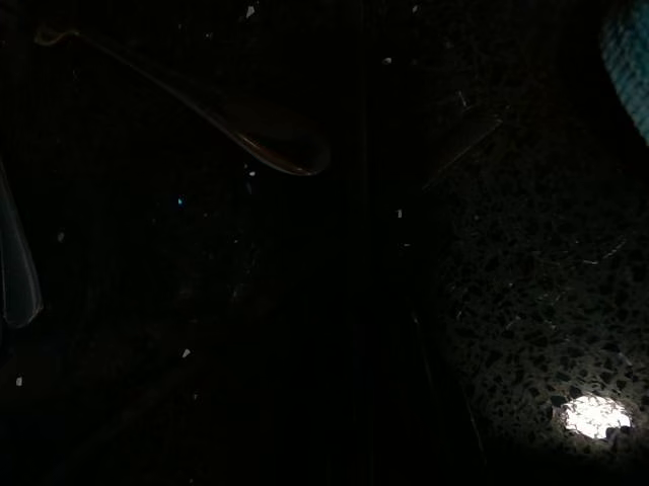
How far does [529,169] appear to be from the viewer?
0.11 meters

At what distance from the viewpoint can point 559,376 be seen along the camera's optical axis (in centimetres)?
11.0

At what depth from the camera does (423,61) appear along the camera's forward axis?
117 mm

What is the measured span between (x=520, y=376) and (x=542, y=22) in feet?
0.31

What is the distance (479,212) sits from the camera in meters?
0.11

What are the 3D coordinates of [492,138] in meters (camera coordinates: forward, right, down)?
(0.112, 0.044, -0.028)

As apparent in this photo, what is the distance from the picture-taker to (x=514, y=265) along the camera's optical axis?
0.11 metres

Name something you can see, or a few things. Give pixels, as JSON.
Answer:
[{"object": "fork handle", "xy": [255, 147]}]

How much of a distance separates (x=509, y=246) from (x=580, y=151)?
0.03 meters

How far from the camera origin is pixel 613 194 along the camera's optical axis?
0.342 feet

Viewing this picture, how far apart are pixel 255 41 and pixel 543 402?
0.451ft

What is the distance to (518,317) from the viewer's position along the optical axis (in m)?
0.11

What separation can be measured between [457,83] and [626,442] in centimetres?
10.7

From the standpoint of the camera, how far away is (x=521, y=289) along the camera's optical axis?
0.364ft

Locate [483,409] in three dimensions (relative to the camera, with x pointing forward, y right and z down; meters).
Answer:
(0.115, 0.043, 0.047)
